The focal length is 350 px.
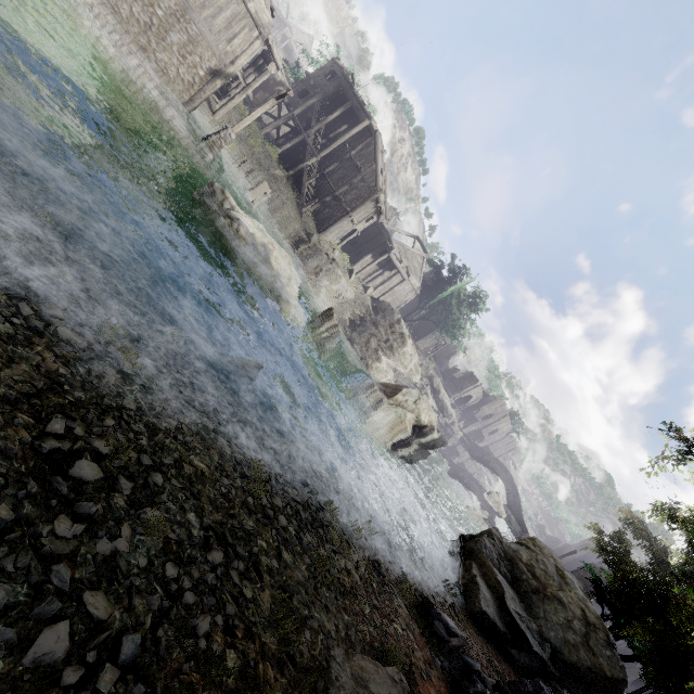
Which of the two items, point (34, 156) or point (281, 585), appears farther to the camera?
point (34, 156)

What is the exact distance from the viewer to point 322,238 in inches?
1280

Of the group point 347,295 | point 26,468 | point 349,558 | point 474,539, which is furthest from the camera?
point 347,295

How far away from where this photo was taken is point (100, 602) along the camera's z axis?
2521mm

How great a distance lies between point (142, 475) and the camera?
377 centimetres

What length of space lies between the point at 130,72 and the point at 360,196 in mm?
20127

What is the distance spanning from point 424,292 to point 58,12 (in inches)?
1710

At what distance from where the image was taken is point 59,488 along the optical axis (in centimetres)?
288

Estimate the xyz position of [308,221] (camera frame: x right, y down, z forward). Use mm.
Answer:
(-3451, -11229, 31109)

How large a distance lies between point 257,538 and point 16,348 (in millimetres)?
3534

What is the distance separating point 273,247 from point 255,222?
127cm

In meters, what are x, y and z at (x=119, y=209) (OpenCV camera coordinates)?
(-5.74, -3.47, 8.77)

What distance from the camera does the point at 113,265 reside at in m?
6.66

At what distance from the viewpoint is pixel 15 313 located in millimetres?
3908

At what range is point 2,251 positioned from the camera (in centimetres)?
447

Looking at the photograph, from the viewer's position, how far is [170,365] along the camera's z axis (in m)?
6.05

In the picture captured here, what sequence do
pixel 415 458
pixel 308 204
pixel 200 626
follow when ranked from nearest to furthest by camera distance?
1. pixel 200 626
2. pixel 415 458
3. pixel 308 204

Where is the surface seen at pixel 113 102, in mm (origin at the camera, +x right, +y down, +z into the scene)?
(-8513, -8908, 12641)

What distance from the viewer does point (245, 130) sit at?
26438mm

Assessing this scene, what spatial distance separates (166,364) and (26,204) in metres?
3.39

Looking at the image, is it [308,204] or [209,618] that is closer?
[209,618]

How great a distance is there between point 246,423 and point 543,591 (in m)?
15.8

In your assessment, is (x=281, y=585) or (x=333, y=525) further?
(x=333, y=525)
